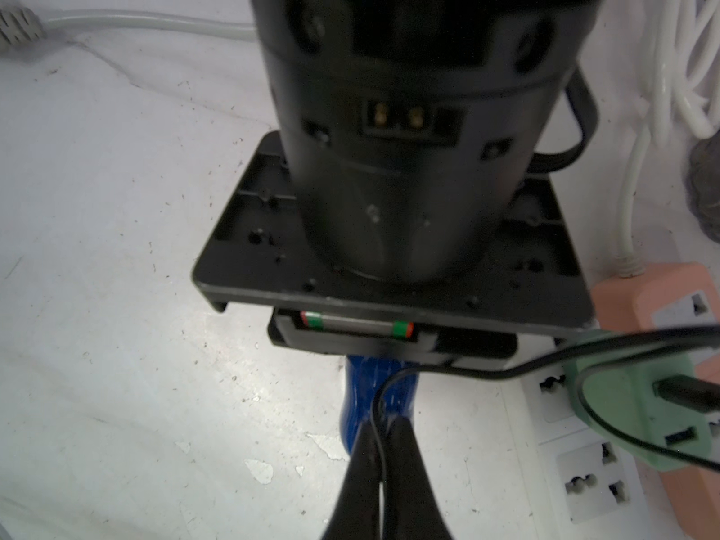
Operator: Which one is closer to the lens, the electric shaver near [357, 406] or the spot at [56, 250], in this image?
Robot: electric shaver near [357, 406]
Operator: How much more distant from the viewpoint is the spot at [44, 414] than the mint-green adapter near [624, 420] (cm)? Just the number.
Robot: 7.5
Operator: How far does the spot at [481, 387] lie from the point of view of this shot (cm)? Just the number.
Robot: 18.4
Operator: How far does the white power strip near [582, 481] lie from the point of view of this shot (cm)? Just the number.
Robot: 15.3
